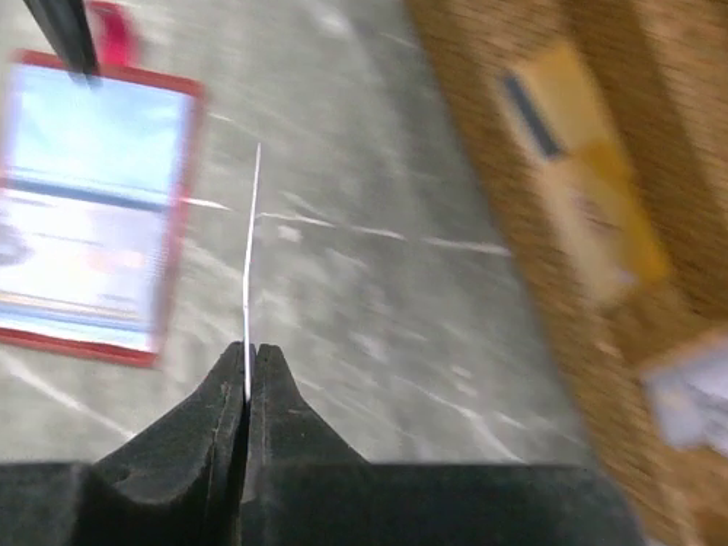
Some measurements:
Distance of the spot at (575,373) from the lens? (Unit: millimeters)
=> 343
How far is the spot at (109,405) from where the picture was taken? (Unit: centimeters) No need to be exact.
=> 33
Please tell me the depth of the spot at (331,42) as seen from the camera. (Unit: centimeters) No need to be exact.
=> 36
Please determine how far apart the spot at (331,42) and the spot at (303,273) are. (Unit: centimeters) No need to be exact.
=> 13
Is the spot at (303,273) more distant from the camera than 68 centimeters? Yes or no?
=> no
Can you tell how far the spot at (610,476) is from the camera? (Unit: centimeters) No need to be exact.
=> 36
